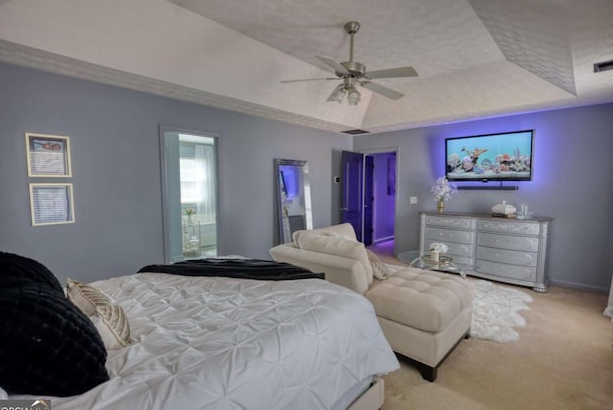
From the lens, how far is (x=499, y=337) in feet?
8.93

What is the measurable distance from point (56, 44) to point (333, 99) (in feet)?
7.90

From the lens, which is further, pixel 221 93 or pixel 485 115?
pixel 485 115

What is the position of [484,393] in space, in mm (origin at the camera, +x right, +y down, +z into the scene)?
(1236, 1306, 2024)

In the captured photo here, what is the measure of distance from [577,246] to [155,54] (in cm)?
570

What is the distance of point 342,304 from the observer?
64.6 inches

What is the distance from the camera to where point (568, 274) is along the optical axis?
411cm

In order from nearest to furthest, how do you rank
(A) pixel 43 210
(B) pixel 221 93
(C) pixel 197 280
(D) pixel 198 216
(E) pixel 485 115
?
(C) pixel 197 280 < (A) pixel 43 210 < (B) pixel 221 93 < (E) pixel 485 115 < (D) pixel 198 216

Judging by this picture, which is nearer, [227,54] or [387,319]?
[387,319]

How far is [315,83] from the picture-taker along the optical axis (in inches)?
166

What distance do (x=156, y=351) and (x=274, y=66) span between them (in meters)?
3.29

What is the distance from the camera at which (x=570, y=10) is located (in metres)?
1.61

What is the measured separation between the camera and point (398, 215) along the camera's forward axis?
582 cm

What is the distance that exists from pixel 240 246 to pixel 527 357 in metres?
3.53

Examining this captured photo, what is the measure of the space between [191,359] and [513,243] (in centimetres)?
446

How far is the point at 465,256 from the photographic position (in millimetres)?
4540

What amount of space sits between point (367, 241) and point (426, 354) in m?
4.80

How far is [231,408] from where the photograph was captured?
3.32 feet

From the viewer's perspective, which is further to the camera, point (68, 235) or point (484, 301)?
point (484, 301)

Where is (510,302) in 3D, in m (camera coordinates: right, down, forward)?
(2.46, 1.18, 3.53)

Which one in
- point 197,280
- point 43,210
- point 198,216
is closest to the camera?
point 197,280

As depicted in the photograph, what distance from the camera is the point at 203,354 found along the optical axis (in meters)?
1.16

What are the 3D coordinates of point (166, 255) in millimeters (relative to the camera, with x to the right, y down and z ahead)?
(-1761, 634, 3676)
